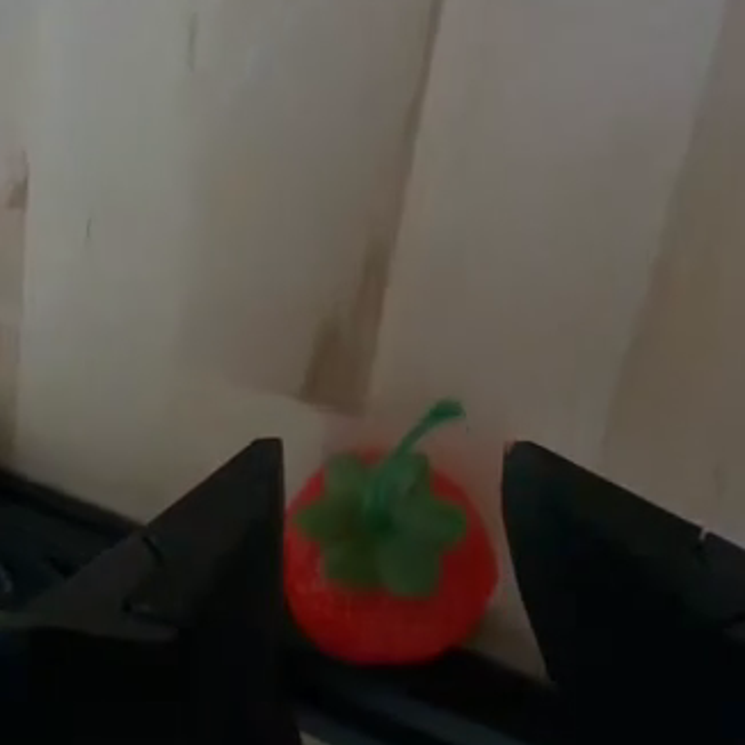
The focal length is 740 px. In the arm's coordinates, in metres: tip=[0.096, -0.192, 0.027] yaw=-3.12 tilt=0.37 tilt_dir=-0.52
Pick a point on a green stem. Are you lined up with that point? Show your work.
Green stem: pixel (387, 561)
Spot straight below the gripper: (436, 421)
Gap right in the image ≈ -0.005 m
Gap up in the image ≈ -0.022 m
Image right, in the arm's axes = (cos(yaw), sin(yaw)) = (cos(-3.12), sin(-3.12)) = (-1.000, -0.022)
Image up, in the arm's axes = (-sin(yaw), cos(yaw)) = (0.022, -1.000)
Move = gap right · image right + gap up · image up = -0.005 · (-1.000, -0.022) + (-0.022) · (0.022, -1.000) = (0.005, 0.022) m
Goal = tip + move = (0.096, -0.192) + (0.005, 0.022) = (0.101, -0.170) m
Distance to move = √(0.005² + 0.022²) = 0.023 m
Lined up (within 0.02 m)? 0.023 ≥ 0.02, so no
